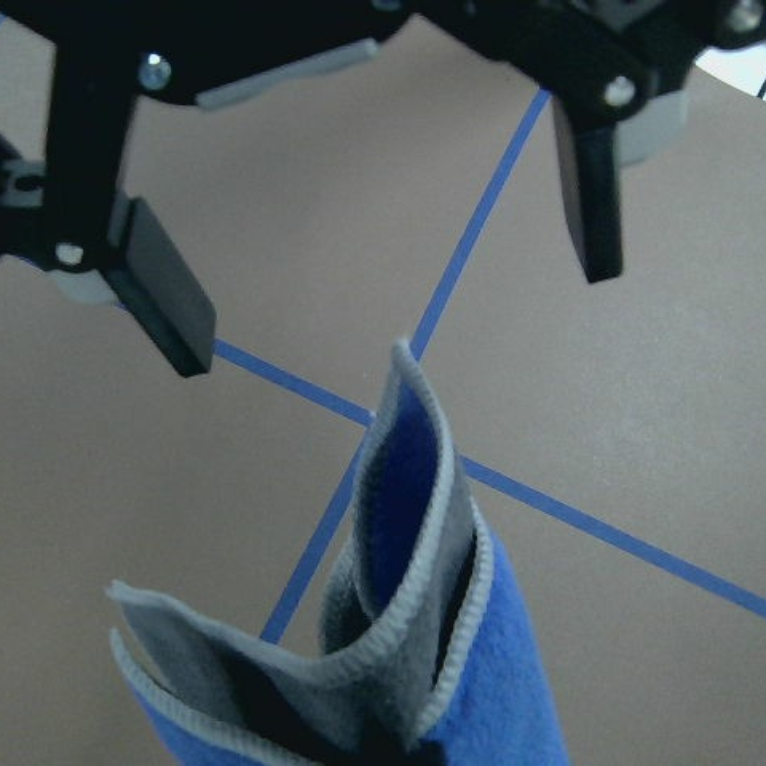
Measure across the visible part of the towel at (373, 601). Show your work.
True size: about 8.4 cm
Opposite edges: (142, 706), (501, 544)
Apparent size = sqrt((501 - 142)^2 + (706 - 544)^2) = 394 px
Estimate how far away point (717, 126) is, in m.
0.57
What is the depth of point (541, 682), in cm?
17.0
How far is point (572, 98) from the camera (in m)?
0.13
